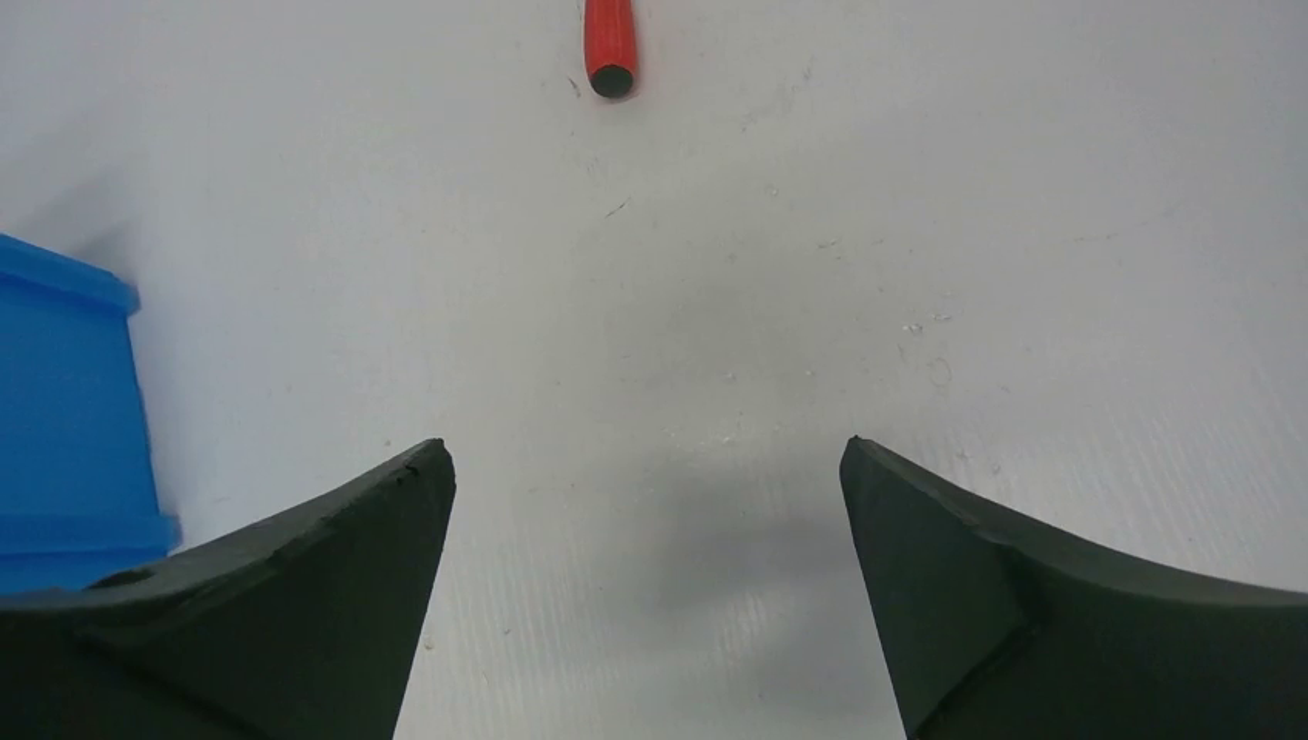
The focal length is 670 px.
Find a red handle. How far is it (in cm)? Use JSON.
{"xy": [611, 60], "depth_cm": 28.1}
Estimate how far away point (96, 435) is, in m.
0.309
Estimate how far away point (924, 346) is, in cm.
23.9
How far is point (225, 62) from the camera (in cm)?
38.1
